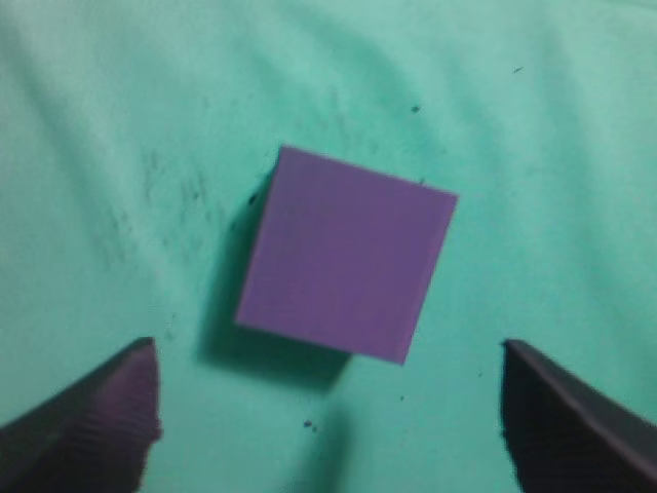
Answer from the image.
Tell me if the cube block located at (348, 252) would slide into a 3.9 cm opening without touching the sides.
no

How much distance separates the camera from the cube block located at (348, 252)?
0.15 m

